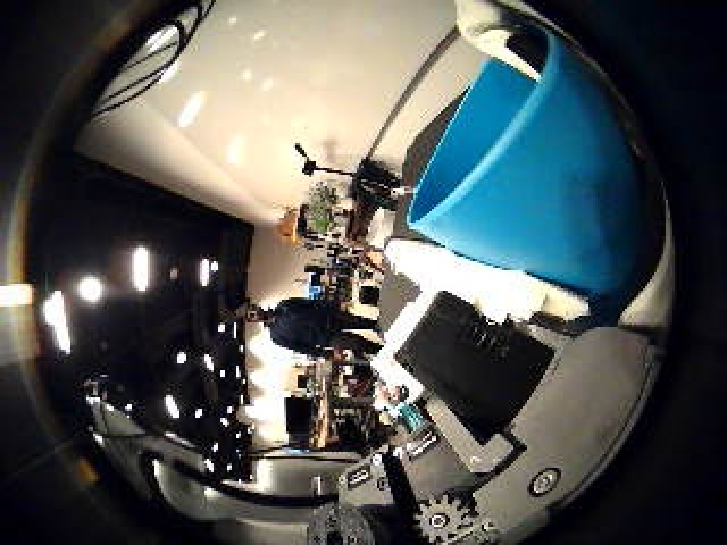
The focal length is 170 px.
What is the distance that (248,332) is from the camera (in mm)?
5560

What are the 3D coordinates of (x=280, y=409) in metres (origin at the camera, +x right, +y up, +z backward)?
(-3.271, -5.616, -5.213)

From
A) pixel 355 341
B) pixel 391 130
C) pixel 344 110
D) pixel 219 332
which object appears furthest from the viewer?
pixel 219 332

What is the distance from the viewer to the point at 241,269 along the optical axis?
5172 mm

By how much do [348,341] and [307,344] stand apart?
0.44m

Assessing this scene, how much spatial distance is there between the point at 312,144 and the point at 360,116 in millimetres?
412

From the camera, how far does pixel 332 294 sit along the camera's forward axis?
5897mm

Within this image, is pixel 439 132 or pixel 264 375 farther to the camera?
pixel 264 375

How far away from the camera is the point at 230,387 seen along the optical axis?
4.09m

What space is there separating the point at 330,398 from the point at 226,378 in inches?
198.98

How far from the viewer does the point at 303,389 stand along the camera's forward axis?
557.0 centimetres

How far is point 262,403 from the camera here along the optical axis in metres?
5.14

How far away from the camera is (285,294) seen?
19.093ft

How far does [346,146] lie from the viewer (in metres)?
0.93

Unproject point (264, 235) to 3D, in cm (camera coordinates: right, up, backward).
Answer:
(-355.3, 119.2, -568.9)

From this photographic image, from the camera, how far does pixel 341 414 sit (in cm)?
351.0

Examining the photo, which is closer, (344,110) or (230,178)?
(344,110)

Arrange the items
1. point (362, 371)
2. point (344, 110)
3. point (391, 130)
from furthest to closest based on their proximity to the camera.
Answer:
point (362, 371) > point (391, 130) > point (344, 110)

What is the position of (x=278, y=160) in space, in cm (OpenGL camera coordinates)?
(-66.9, 85.2, -114.5)

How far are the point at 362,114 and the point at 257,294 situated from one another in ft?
21.15

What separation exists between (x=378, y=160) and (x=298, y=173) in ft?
2.53

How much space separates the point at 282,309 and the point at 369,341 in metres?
1.00

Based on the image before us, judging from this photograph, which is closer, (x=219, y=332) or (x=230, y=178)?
(x=230, y=178)
